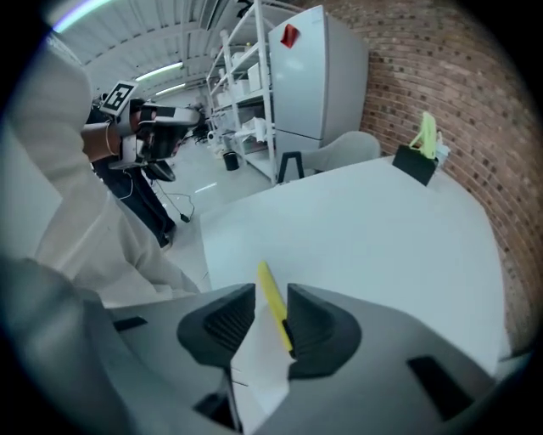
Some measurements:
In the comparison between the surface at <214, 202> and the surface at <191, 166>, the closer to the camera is the surface at <214, 202>.
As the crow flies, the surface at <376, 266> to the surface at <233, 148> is 2.69 m.
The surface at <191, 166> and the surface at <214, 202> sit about 1.65 m from each other.
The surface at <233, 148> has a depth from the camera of 2.23 m.
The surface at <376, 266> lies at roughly 0.13 m from the camera.
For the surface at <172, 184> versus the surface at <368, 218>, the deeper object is the surface at <172, 184>.
